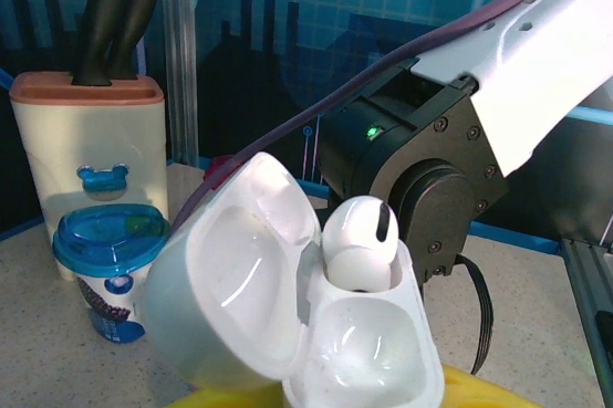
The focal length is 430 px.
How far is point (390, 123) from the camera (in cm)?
18.4
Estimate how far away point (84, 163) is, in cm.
42.1
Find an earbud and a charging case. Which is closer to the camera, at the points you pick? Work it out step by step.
Earbud: pixel (359, 238), depth ≈ 8.2 cm
Charging case: pixel (344, 375), depth ≈ 6.0 cm
Comparison: 6.0 < 8.2
Answer: charging case
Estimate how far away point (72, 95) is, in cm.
40.5
